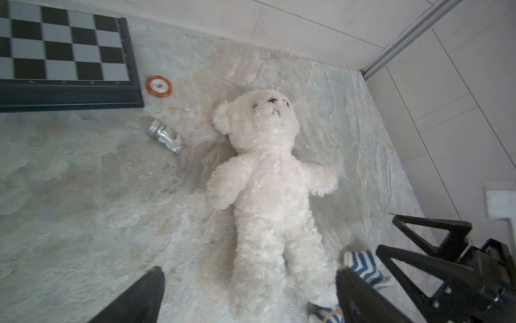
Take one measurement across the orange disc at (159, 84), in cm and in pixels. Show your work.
Actual size: about 3.9 cm
Opposite edges: (159, 75), (159, 97)
Size in pixels = 97 - 75 = 22 px
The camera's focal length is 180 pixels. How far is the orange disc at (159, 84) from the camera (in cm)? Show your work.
Distance = focal length * actual size / size in pixels = 180 * 3.9 / 22 = 31.9 cm
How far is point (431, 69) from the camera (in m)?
0.511
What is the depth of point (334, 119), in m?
0.474
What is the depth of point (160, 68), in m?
0.320
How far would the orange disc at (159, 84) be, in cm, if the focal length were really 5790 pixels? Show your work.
Distance = focal length * actual size / size in pixels = 5790 * 3.9 / 22 = 1026.4 cm
